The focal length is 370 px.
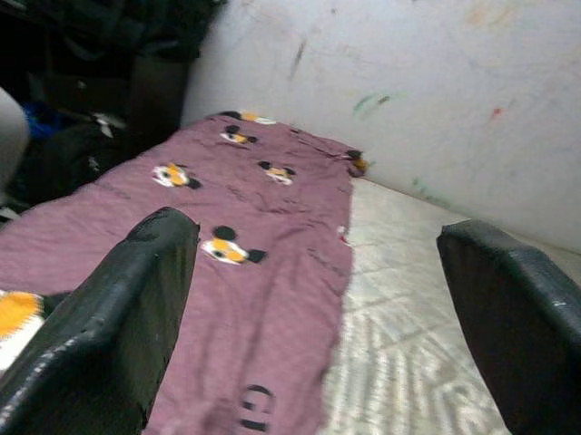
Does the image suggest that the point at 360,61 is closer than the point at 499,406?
No

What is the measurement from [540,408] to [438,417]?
586 millimetres

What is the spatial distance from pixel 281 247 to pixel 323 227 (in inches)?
6.55

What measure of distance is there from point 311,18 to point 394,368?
1.107 m

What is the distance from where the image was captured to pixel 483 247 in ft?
0.264

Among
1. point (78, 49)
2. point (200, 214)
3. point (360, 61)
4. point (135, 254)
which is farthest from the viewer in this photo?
point (360, 61)

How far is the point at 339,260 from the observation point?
2.710 feet

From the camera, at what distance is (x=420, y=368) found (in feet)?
2.074

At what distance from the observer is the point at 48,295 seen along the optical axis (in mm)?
510

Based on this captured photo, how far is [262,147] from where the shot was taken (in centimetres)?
122.8

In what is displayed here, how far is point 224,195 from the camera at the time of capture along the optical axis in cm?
91.8

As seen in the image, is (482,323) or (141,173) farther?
(141,173)

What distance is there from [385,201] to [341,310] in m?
0.661

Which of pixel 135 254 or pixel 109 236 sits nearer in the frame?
pixel 135 254

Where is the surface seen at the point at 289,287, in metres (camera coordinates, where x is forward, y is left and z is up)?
(0.682, 0.005, -0.133)

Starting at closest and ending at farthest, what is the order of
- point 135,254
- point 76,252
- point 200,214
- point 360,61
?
point 135,254, point 76,252, point 200,214, point 360,61

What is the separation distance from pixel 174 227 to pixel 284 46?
133.4cm

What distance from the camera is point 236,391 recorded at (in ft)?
1.532

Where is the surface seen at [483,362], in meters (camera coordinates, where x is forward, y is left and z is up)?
(0.083, -0.043, -0.033)

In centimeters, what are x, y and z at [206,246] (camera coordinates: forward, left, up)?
(72.3, 16.6, -6.2)

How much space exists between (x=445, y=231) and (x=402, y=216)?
1145mm

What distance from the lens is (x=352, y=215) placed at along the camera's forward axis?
3.574ft

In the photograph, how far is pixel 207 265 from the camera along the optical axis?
2.210ft
